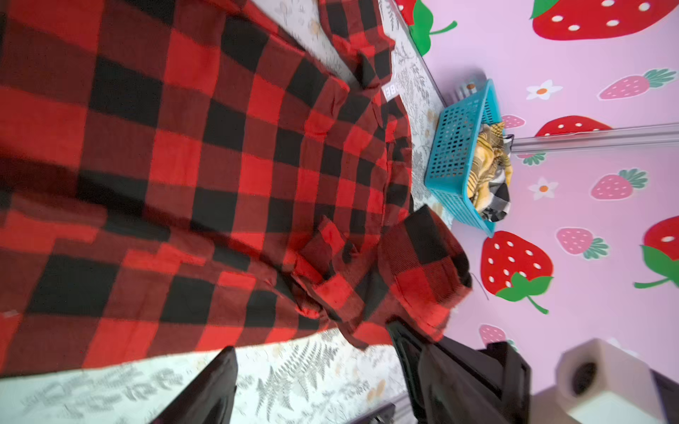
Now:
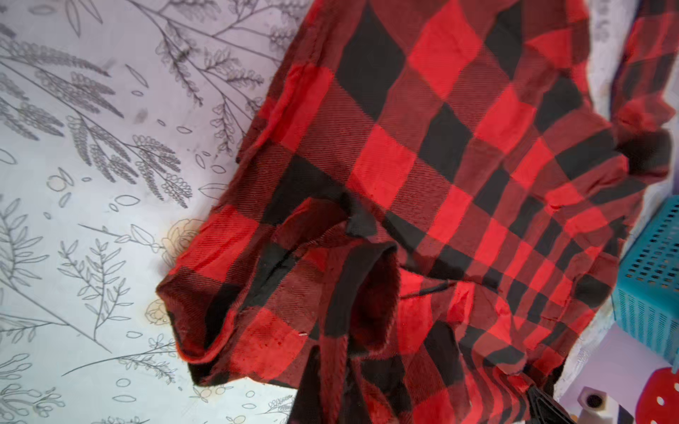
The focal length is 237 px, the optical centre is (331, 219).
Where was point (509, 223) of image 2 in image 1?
[271, 155]
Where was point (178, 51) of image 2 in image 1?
out of view
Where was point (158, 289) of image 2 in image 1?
out of view
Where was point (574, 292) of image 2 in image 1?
[386, 199]
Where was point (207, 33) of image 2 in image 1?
out of view
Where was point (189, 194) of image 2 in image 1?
out of view
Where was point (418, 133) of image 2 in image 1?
[61, 80]
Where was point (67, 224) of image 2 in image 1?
out of view
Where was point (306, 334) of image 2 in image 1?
[13, 312]
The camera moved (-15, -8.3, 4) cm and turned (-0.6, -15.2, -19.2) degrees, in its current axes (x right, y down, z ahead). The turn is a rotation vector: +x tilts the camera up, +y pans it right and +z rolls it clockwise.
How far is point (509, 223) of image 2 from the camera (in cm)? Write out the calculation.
Same point in image 1: (271, 155)
Lens distortion: small
With the camera's turn undone = (271, 155) rotated by (0.6, 15.2, 19.2) degrees = (358, 148)
Parallax in x = 358 - 509 = -151 px
Pixels from centre = 358 - 331 = 27 px
Depth = (focal length * move right - pixels from centre * move ahead) / parallax = (237 * (-15) - 27 * 4) / (-151) = (-3555 - 108) / (-151) = -3663 / (-151) = 24.3 cm
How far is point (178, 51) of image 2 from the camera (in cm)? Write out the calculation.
Same point in image 1: out of view, so can't triangulate
Estimated depth ~ 10.1 cm
